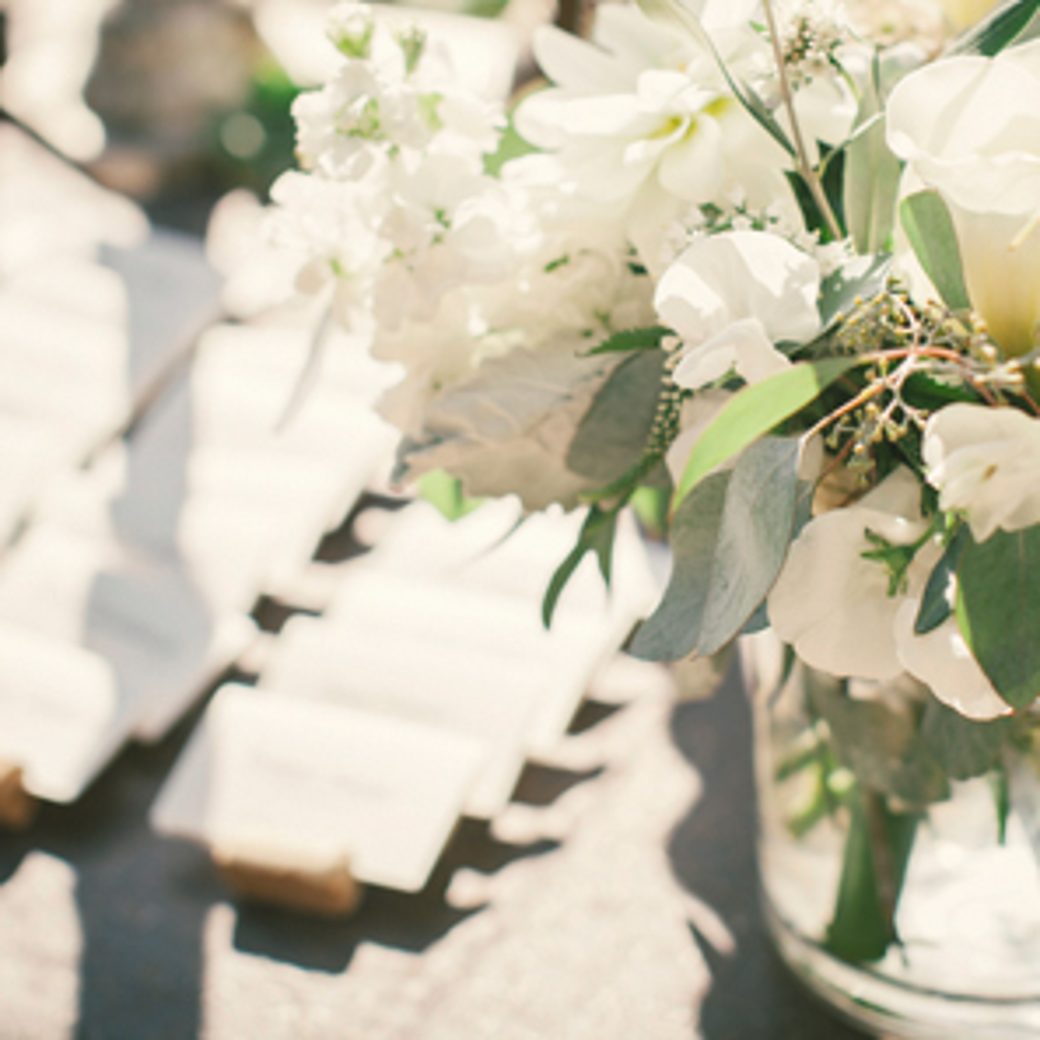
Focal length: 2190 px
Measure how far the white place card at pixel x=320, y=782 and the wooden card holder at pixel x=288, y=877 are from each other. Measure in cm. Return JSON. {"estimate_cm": 3.6}
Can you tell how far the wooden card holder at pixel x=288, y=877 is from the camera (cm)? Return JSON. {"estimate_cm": 59.1}
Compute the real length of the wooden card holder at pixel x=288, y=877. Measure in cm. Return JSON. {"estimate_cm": 4.2}
